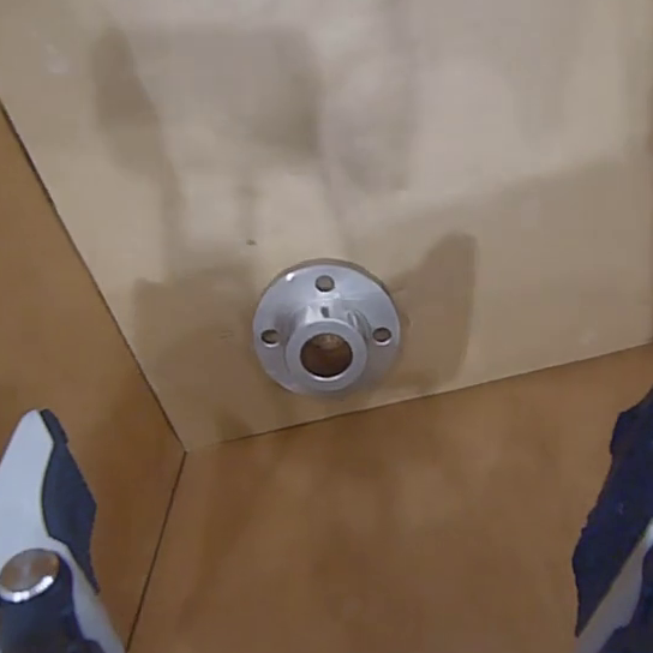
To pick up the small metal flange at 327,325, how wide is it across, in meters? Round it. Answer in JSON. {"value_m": 0.06}
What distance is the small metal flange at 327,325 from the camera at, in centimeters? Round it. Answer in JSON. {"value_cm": 20}
